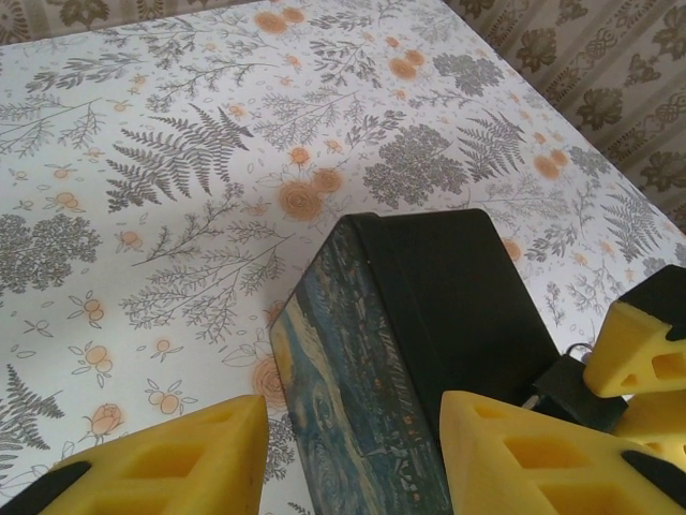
nearer the camera? the point at (343, 89) or the point at (162, 260)
=> The point at (162, 260) is closer to the camera.
camera to the point at (569, 219) longer than camera to the point at (60, 294)? (Y/N)
=> Y.
In three-dimensional space, how far apart are the point at (162, 260) and the point at (399, 46)?
=> About 45.5 cm.
Quick one: depth of the point at (357, 101)?
=> Roughly 50.5 cm from the viewpoint.
Check: the point at (645, 486) nearer than 9.4 cm to camera? (Y/N)
=> Y.
how far between the point at (343, 89) and the point at (357, 101)
=> roughly 2.3 cm
For this image, determine the depth of the point at (399, 46).
=> The camera is 59.2 cm from the point at (399, 46).
Based on this photo, what's the distance between the point at (60, 294) and the point at (645, 486)?
=> Looks like 34.7 cm.
